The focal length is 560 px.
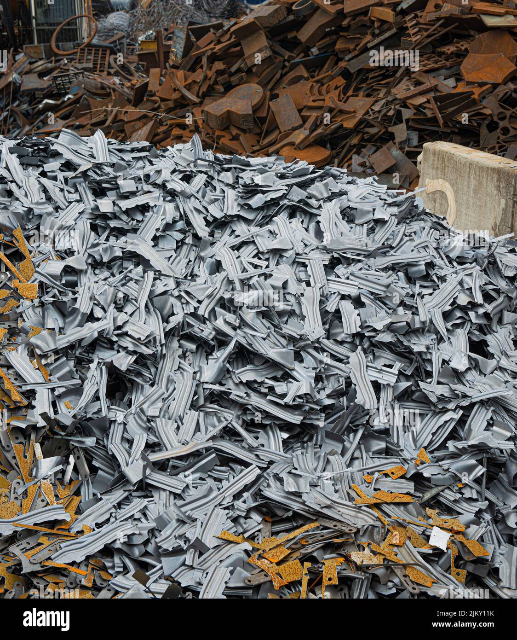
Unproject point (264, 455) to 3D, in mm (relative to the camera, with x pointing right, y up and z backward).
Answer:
(34, -787, -3277)

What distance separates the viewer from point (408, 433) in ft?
11.5

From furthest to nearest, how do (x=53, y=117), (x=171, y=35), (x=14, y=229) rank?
(x=171, y=35)
(x=53, y=117)
(x=14, y=229)

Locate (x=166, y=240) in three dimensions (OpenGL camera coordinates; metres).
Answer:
(-0.68, 0.58, -4.12)

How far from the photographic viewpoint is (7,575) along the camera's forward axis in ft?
8.82

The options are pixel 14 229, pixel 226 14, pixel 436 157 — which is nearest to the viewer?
pixel 14 229

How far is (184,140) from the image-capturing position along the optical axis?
28.4 feet

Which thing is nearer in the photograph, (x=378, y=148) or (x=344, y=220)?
(x=344, y=220)

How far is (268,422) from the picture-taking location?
3361mm

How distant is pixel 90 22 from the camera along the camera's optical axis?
13695mm

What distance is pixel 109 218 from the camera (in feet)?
13.9

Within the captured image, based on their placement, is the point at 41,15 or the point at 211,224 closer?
the point at 211,224

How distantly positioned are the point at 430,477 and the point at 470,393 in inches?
24.8

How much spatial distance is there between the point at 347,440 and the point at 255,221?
1862mm

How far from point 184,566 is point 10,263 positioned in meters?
2.33

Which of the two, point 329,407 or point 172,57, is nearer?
point 329,407

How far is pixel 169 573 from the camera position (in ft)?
9.07

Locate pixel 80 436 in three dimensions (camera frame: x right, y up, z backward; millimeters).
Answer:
(-1031, -674, -3250)

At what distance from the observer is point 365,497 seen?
310cm

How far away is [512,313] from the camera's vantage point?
422cm

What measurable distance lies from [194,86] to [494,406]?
24.5 ft

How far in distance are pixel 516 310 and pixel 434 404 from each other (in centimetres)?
126

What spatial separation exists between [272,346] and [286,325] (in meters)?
0.18
